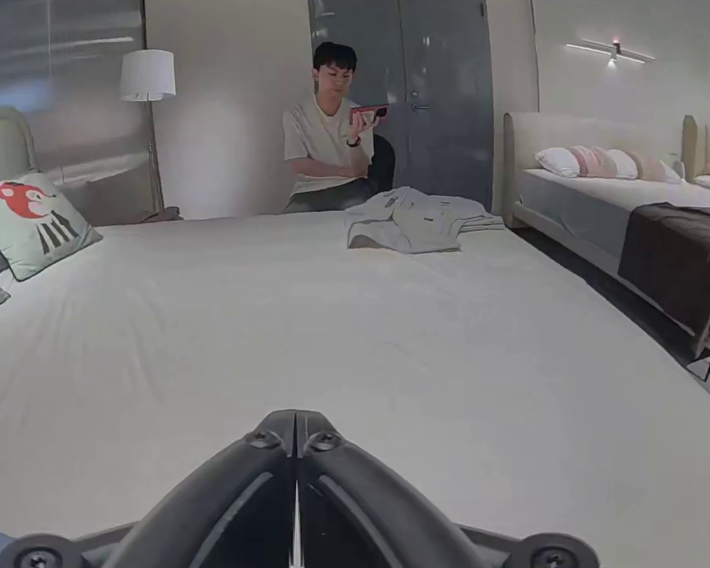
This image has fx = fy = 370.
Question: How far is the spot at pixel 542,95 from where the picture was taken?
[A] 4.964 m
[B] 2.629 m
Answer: [B] 2.629 m

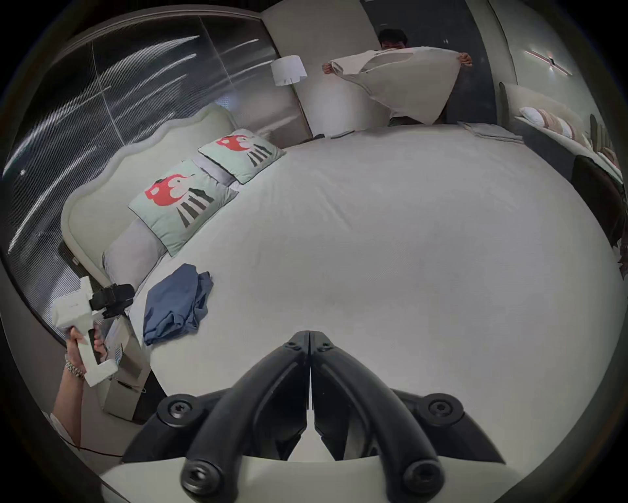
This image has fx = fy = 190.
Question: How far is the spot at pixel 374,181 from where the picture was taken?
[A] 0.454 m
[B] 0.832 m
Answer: [A] 0.454 m

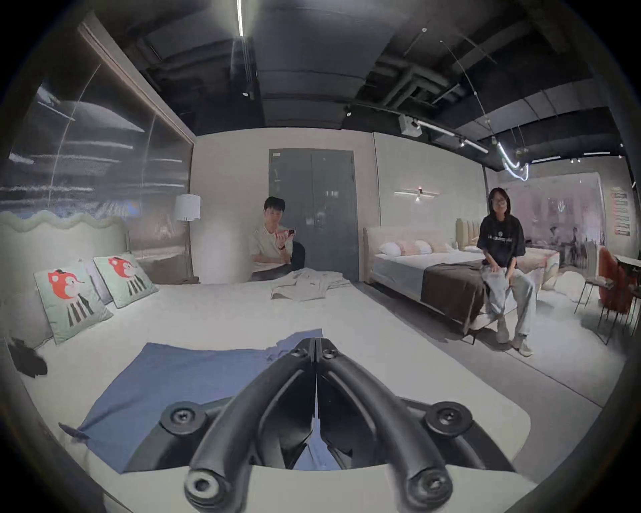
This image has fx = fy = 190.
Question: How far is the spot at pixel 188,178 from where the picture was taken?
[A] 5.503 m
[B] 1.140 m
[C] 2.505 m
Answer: [C] 2.505 m

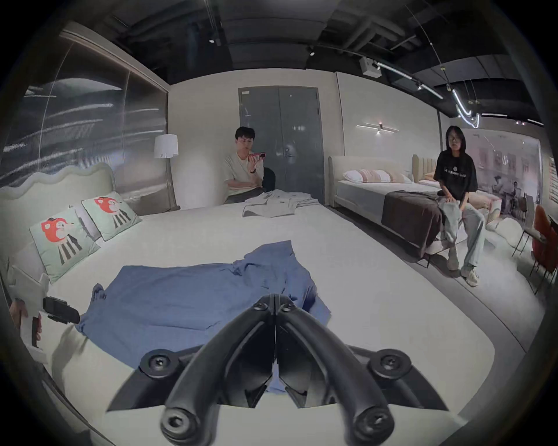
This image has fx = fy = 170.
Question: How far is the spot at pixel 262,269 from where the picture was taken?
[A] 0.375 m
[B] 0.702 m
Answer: [A] 0.375 m

